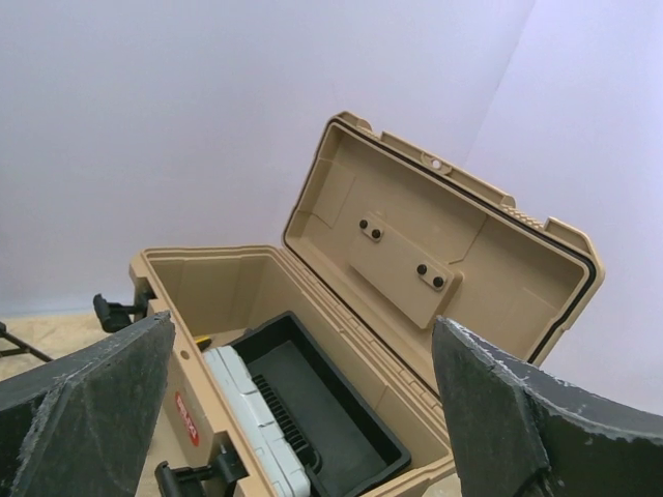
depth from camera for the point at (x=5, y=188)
0.593 meters
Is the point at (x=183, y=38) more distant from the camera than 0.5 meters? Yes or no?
yes
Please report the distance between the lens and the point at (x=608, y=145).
0.823 meters
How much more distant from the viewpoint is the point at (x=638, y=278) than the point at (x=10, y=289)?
0.121 meters
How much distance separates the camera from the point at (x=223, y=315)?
0.745 meters
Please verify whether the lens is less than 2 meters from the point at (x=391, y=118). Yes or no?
yes
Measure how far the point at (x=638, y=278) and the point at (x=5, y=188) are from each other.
1.019 meters
